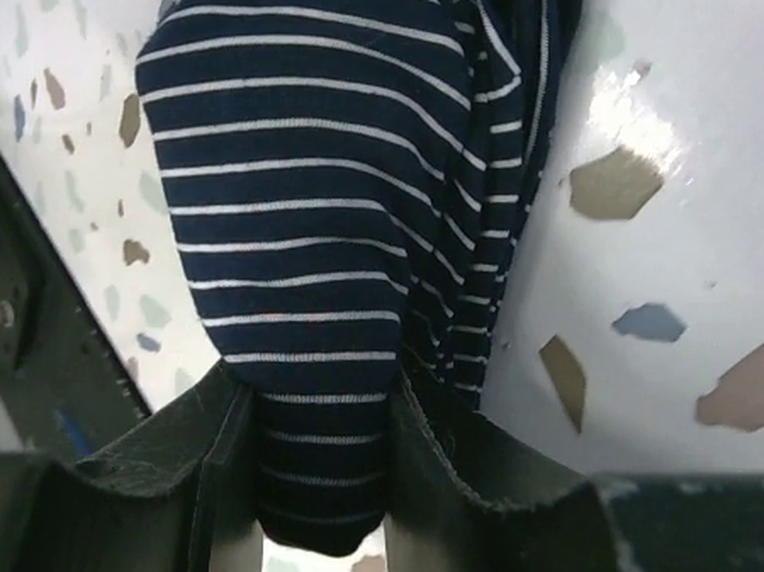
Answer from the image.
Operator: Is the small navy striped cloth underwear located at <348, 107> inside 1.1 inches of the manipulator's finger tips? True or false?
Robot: false
